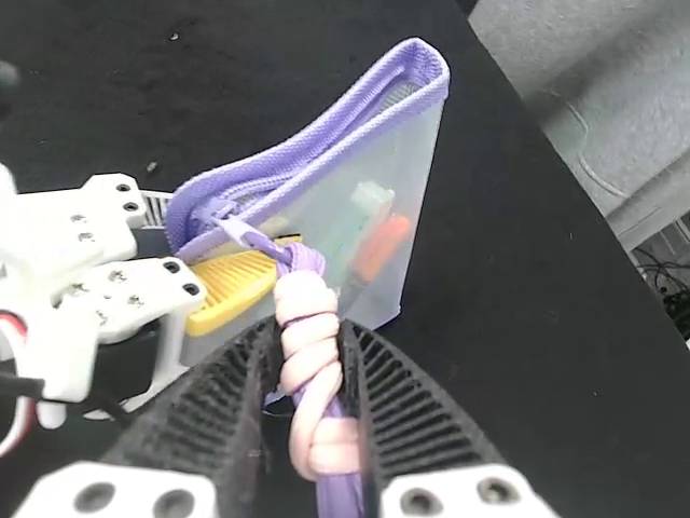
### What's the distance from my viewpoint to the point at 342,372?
11.5 centimetres.

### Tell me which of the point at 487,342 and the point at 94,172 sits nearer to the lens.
The point at 94,172.

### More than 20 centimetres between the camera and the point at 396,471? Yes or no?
No.

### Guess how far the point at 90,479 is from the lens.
7.5 centimetres.

